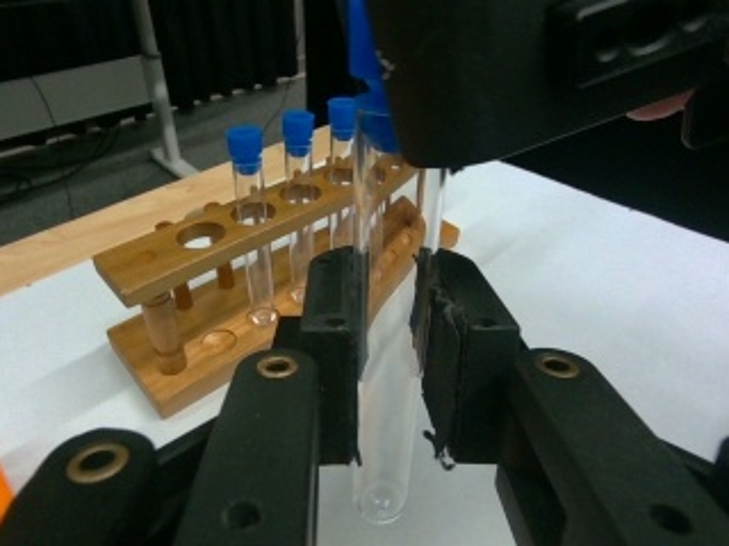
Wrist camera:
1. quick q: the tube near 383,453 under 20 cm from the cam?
yes
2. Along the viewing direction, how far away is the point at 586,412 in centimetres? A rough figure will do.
6
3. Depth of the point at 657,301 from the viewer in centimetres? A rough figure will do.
34
